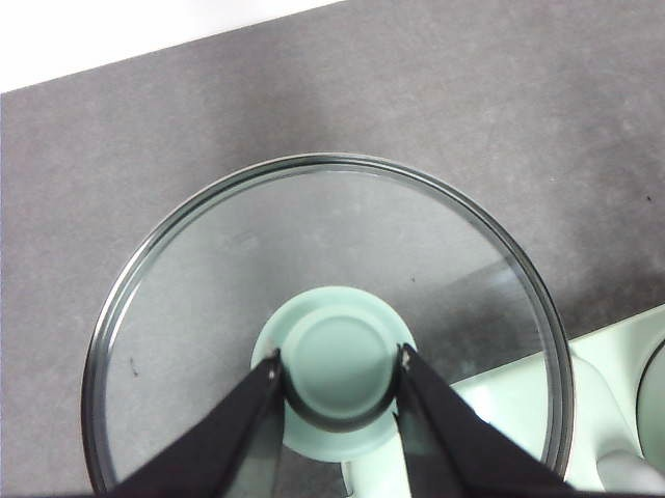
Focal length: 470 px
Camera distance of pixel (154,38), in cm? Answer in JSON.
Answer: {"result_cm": 44}
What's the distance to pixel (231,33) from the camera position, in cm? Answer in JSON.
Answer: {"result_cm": 46}
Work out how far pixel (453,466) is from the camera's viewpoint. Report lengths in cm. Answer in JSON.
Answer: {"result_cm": 7}
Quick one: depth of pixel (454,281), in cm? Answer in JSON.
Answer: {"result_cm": 39}
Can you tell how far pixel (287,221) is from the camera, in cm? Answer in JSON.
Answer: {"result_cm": 40}
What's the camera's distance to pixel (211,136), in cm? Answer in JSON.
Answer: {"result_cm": 43}
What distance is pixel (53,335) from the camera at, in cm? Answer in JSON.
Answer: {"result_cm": 37}
